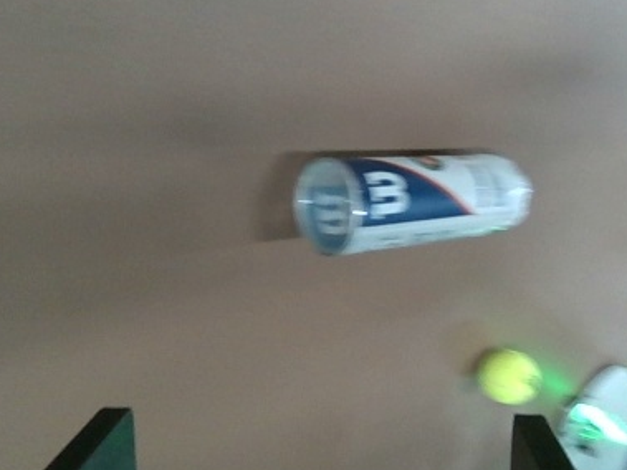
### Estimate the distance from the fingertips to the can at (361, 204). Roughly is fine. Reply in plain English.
Close to 313mm.

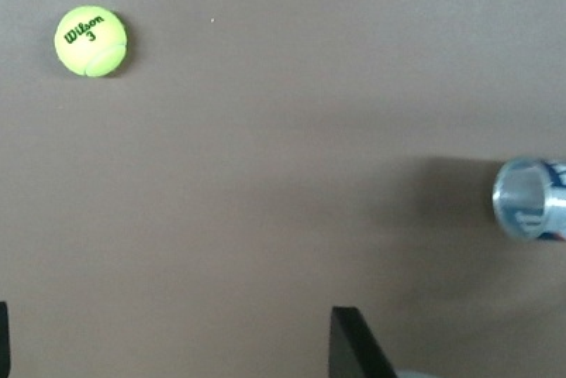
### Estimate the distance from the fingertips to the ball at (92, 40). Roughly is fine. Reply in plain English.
Close to 384mm.

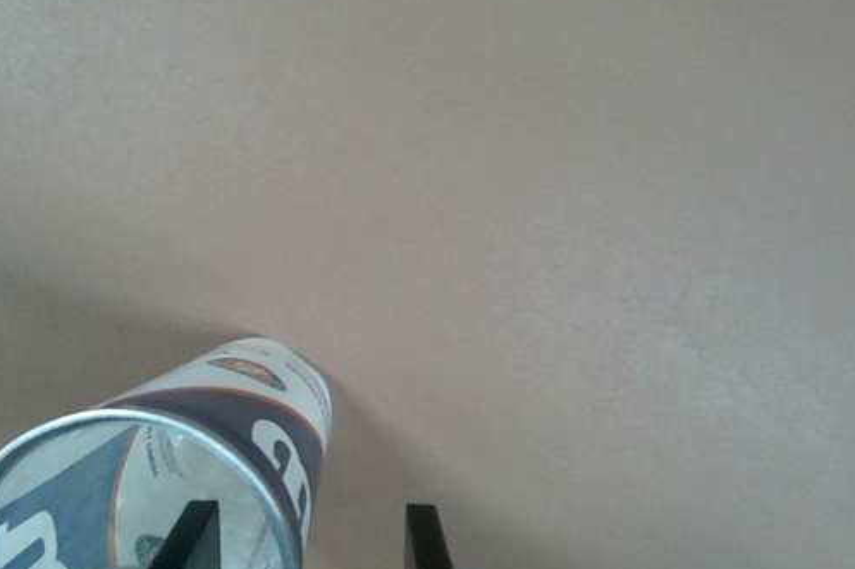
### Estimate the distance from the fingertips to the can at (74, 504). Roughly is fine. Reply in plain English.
Close to 70mm.

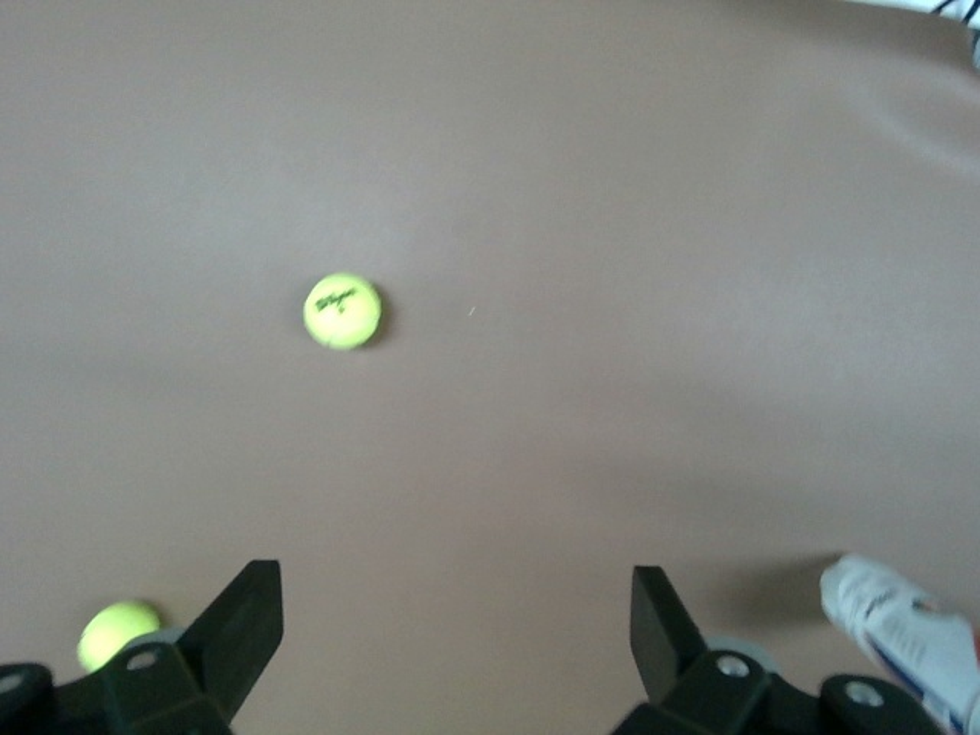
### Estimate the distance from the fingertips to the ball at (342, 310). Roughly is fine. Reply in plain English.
Close to 414mm.

